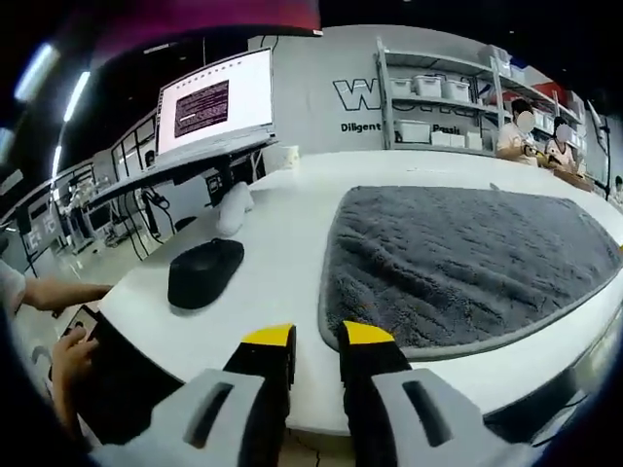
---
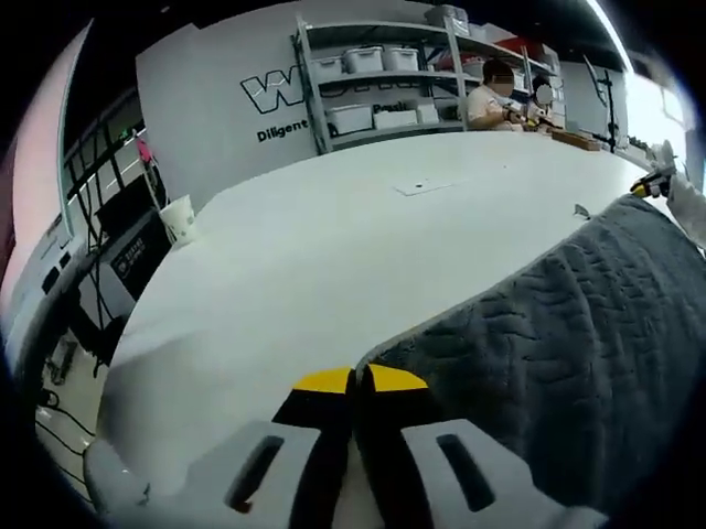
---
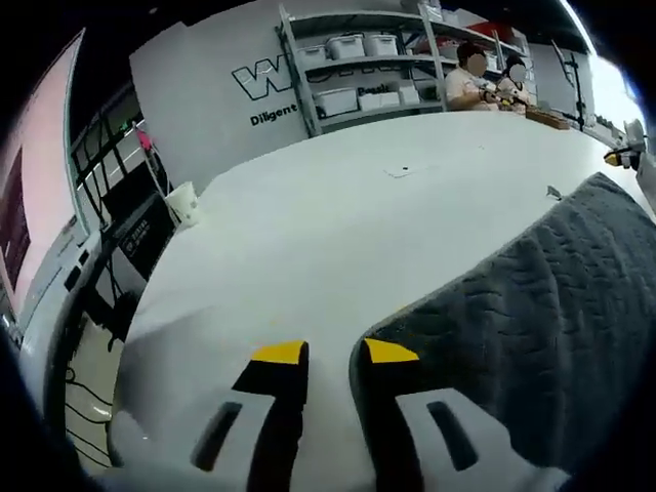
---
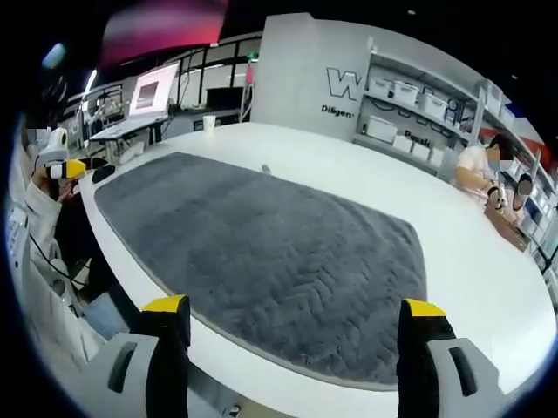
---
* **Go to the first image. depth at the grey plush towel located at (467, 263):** 15.1 cm
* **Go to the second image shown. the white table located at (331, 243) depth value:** 24.6 cm
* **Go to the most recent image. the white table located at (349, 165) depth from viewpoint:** 65.2 cm
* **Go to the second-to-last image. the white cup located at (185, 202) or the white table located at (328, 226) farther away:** The white cup
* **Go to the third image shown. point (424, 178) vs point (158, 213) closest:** Point (424, 178)
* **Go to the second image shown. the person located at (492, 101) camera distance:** 110.3 cm
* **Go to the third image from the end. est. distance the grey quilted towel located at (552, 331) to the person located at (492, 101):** 171.8 cm
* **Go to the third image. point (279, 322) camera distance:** 16.2 cm
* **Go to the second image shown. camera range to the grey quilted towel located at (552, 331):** 10.4 cm
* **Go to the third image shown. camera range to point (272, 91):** 189.7 cm
